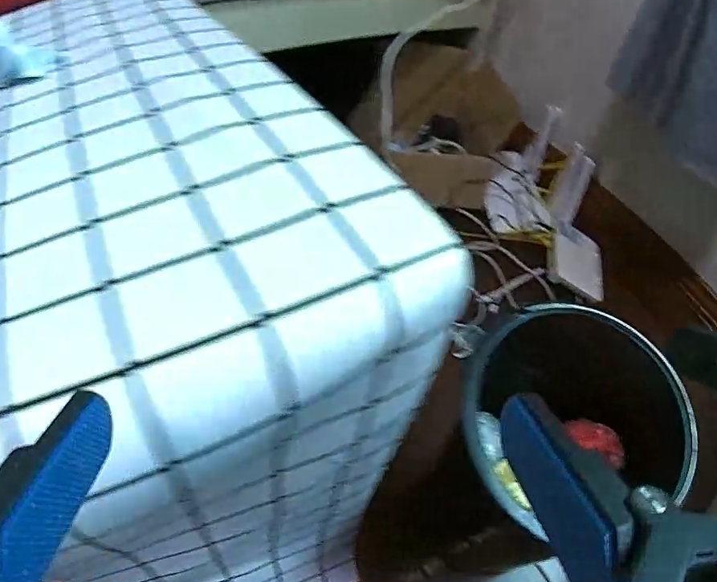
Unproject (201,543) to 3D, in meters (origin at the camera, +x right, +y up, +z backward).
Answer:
(-0.088, -0.151, -0.251)

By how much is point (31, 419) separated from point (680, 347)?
0.720ft

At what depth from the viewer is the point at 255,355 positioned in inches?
6.10

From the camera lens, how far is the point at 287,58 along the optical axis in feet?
3.43

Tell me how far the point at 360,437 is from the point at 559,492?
0.562ft

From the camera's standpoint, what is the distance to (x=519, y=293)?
781 millimetres

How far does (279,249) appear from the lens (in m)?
0.18

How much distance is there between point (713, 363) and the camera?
13.2 centimetres

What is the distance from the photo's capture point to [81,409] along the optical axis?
0.305 feet

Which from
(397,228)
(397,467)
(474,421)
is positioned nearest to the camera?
(397,228)

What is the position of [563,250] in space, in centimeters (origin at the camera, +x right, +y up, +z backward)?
(35.3, 6.4, -78.8)

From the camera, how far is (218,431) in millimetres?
153

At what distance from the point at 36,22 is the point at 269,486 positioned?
465 millimetres

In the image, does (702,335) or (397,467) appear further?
(397,467)

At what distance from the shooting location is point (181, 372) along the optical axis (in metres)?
0.14

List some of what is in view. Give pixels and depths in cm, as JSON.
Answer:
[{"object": "checked cloth", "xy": [74, 258], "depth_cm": 16.7}, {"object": "crumpled pale tissue", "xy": [4, 62], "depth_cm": 23.8}]

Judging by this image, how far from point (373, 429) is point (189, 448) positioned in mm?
119

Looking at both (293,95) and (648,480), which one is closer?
(293,95)
